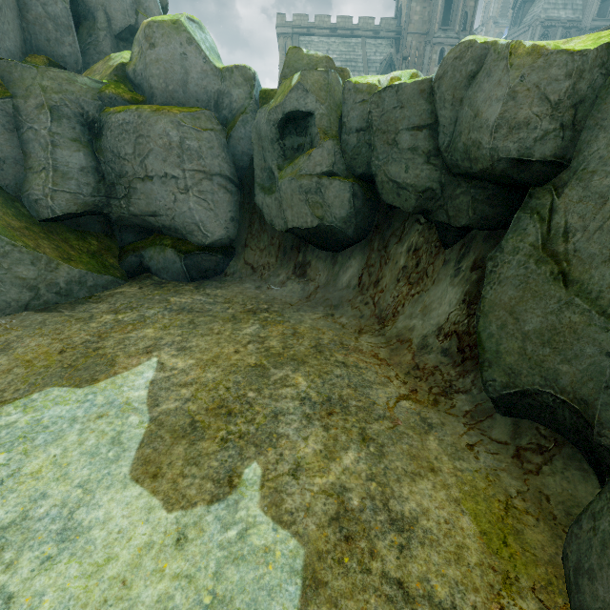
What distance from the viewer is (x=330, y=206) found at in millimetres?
9062

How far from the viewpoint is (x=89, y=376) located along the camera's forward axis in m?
6.60

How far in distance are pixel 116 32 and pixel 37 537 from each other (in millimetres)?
19321

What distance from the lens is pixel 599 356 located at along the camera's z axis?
153 inches

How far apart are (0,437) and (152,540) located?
3558mm

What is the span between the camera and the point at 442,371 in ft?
21.6

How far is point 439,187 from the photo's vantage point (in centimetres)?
696

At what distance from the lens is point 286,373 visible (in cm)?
683

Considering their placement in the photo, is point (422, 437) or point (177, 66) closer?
point (422, 437)

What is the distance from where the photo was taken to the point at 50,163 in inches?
388

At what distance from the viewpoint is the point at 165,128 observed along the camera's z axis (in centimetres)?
995

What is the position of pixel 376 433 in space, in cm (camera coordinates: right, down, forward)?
(124, 225, 534)

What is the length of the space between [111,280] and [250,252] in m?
5.16

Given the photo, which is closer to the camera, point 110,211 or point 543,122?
point 543,122

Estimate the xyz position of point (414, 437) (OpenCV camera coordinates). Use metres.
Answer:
(1.89, 2.29, 5.29)

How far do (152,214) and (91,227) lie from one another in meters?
2.62

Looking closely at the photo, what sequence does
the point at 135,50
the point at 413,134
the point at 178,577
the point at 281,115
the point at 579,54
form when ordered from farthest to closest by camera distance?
the point at 135,50, the point at 281,115, the point at 413,134, the point at 579,54, the point at 178,577

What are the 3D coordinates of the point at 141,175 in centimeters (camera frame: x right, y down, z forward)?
(-587, -463, 1095)

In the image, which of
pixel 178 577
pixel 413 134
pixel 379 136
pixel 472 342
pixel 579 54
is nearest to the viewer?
pixel 178 577

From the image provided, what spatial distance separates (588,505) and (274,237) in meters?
11.0

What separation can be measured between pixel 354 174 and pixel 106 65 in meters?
11.4

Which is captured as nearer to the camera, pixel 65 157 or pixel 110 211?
pixel 65 157

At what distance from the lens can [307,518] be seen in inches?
159
